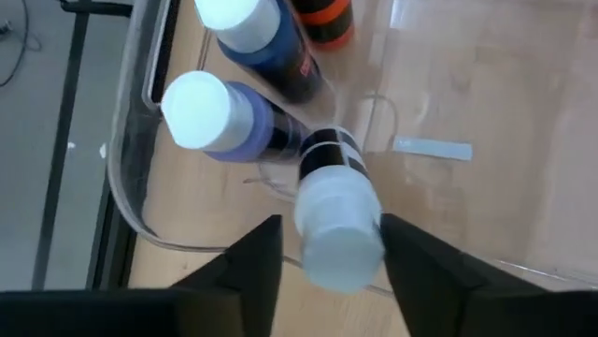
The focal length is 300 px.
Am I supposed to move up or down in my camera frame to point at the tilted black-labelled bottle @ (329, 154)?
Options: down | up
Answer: up
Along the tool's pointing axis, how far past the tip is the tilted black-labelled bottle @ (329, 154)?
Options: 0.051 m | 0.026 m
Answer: 0.026 m
